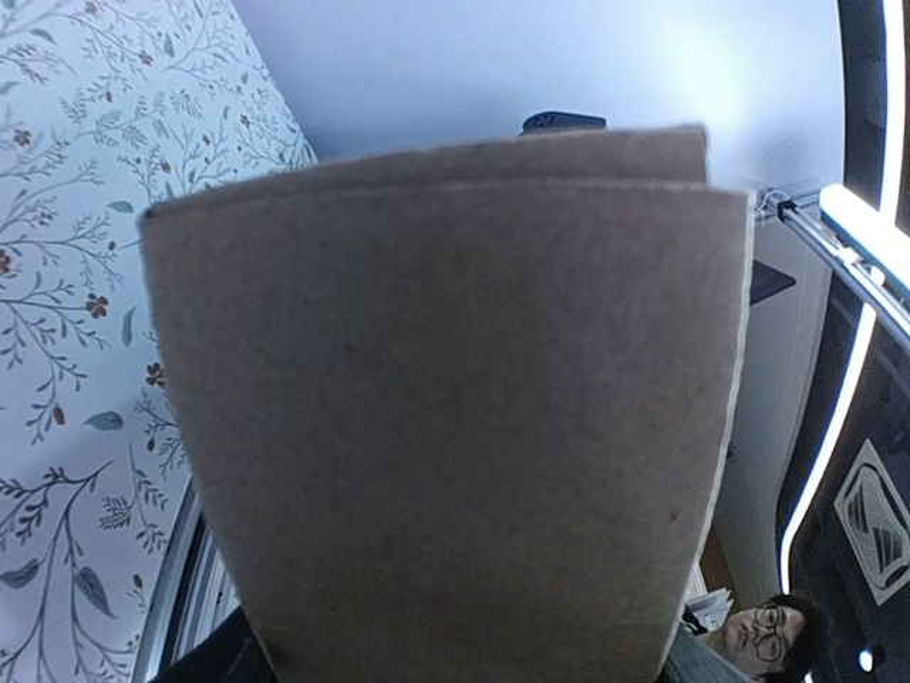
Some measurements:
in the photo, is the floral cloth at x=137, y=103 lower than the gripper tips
No

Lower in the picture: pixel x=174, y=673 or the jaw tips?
Pixel x=174, y=673

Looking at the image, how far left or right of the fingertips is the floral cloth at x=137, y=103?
Left by 26.4 centimetres

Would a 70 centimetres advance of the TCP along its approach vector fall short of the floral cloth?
No

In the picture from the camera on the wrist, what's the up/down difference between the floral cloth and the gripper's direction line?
Up by 13.0 centimetres

